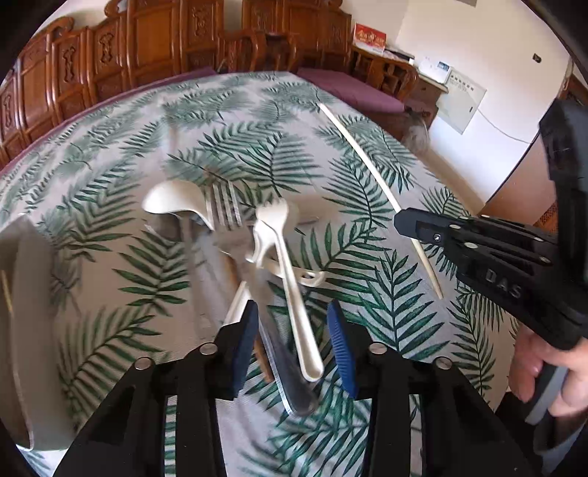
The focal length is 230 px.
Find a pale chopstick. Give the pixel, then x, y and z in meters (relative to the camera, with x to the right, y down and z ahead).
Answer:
[368, 161], at (0.100, -0.118, 0.275)

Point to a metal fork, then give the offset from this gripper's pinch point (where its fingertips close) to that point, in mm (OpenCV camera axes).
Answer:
(224,209), offset (-60, -70, 60)

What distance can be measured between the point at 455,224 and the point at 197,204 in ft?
0.60

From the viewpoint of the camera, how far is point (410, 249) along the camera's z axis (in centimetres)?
20.3

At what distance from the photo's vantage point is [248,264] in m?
0.17

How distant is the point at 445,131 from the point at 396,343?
173.3cm

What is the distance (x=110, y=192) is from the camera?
182mm

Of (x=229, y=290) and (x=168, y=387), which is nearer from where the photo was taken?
(x=168, y=387)

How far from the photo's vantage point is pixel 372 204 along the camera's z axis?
227 millimetres

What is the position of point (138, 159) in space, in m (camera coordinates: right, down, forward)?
(-0.194, -0.113, 0.216)

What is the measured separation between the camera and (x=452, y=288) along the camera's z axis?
186 millimetres

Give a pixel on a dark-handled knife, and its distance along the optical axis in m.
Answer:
[283, 367], 0.130 m

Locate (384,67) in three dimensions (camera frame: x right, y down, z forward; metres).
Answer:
(0.501, -1.009, 0.869)

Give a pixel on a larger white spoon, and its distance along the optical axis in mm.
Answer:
(173, 202), 158 mm

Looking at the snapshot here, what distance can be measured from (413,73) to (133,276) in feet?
4.20

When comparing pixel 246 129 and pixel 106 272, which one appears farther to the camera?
pixel 246 129

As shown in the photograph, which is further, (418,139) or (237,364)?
(418,139)

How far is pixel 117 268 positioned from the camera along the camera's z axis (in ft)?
0.47

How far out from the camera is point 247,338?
9.2 cm

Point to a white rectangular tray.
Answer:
(22, 294)

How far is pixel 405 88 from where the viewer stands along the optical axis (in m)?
0.85

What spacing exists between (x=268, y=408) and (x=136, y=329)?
0.10 meters
